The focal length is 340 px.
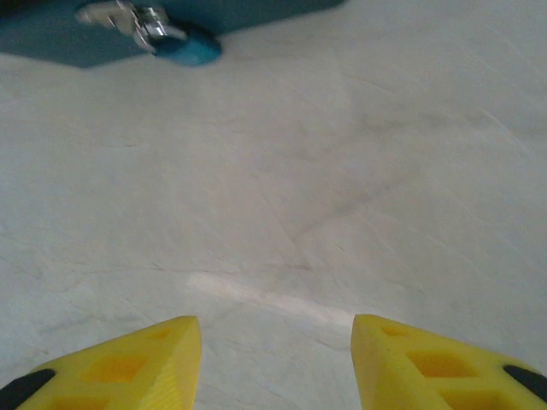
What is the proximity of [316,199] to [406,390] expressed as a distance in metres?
0.12

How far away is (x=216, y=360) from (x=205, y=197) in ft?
0.36

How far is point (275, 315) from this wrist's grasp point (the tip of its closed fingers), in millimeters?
111

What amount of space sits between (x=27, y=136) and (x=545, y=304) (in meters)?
0.32

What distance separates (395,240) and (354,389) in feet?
0.31

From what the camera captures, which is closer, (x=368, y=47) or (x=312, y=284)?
(x=368, y=47)

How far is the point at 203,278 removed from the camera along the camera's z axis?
209mm

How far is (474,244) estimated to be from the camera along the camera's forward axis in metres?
0.16

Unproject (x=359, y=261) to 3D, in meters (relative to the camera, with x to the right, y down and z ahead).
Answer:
(0.047, 0.029, 0.177)

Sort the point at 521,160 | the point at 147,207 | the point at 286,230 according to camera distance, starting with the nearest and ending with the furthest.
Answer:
the point at 521,160
the point at 286,230
the point at 147,207

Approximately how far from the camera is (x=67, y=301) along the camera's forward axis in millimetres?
252

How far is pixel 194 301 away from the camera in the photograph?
0.22 m

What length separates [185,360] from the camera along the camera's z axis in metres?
0.08

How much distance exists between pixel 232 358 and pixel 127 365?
0.523 feet

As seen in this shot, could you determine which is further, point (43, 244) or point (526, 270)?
point (43, 244)

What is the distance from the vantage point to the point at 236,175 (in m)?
0.19

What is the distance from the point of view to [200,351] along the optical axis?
0.10 meters

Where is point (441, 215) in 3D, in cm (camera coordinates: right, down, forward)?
(8.2, 0.5, 16.0)

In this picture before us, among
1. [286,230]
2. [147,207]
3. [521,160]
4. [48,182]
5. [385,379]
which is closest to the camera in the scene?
[385,379]

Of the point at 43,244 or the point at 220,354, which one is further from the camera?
the point at 43,244

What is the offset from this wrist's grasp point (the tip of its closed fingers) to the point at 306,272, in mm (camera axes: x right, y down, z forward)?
(19, 2, 95)

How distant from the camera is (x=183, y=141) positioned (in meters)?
0.19

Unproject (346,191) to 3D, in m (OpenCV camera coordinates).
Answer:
(0.039, -0.007, 0.170)

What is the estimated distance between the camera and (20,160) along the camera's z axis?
233 mm

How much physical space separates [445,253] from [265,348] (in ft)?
0.39

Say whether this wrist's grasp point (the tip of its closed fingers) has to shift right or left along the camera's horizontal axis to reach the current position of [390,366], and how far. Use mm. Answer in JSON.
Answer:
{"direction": "right", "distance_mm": 22}

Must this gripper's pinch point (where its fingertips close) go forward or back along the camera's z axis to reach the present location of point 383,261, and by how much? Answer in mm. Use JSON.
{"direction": "forward", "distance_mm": 80}
